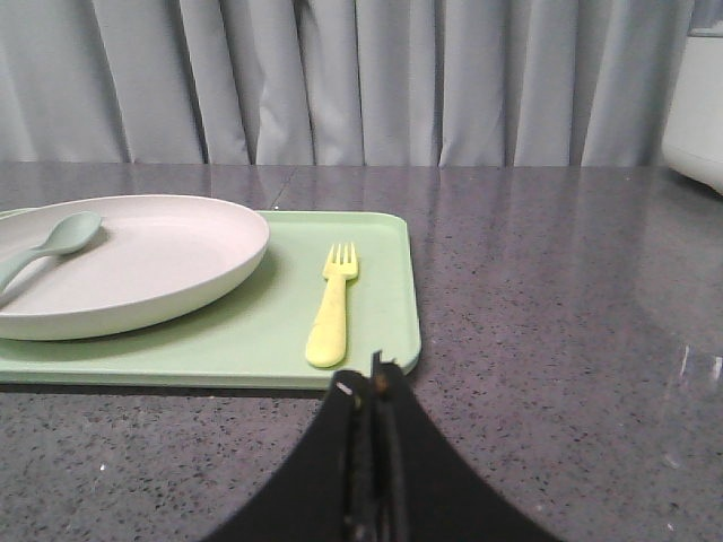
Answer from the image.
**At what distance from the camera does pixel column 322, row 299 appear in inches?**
14.5

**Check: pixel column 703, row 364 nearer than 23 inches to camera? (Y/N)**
Y

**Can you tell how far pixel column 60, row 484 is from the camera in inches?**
9.0

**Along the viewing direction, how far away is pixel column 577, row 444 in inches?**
9.8

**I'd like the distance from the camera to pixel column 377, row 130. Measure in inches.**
29.4

